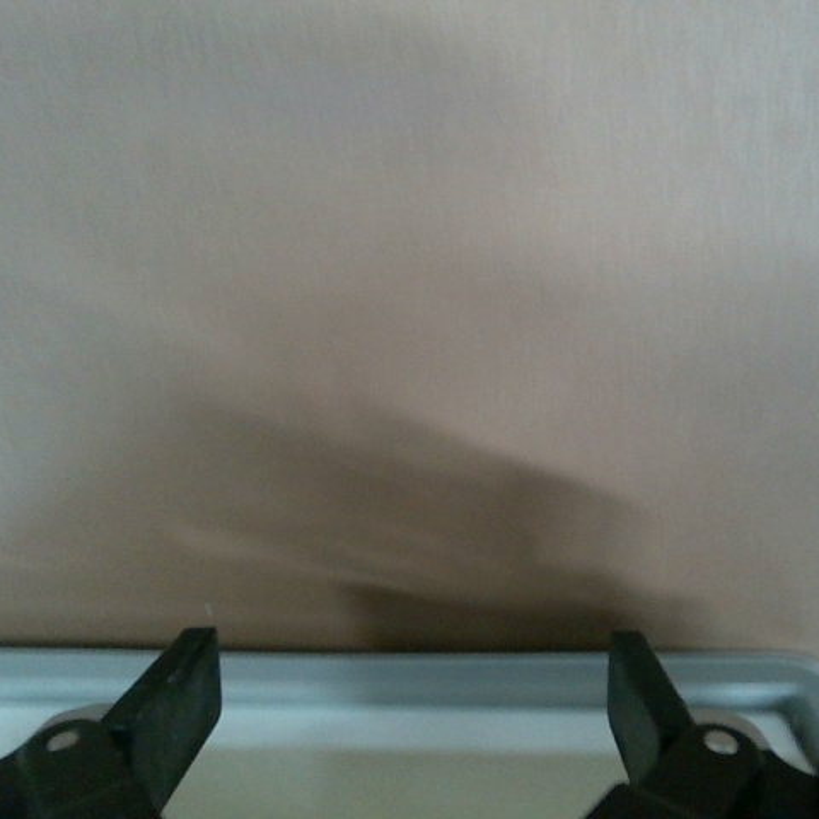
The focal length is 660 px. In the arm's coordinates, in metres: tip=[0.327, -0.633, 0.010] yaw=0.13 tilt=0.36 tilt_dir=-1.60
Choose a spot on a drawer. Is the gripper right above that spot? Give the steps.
Drawer: pixel (418, 679)
Going straight down, the gripper lands at: (422, 611)
Error right in the image ≈ -0.001 m
Error up in the image ≈ -0.017 m
Image right, in the arm's axes = (cos(yaw), sin(yaw)) = (cos(0.13), sin(0.13)) = (0.992, 0.130)
Image up, in the arm's axes = (-sin(yaw), cos(yaw)) = (-0.130, 0.992)
Move = error right * image right + error up * image up = -0.001 * (0.992, 0.130) + (-0.017) * (-0.130, 0.992) = (0.001, -0.017) m
Goal = tip + move = (0.327, -0.633) + (0.001, -0.017) = (0.328, -0.650) m
Distance to move = sqrt(0.001^2 + (-0.017)^2) = 0.017 m
Lined up (within 0.02 m)? 0.017 < 0.02, so yes
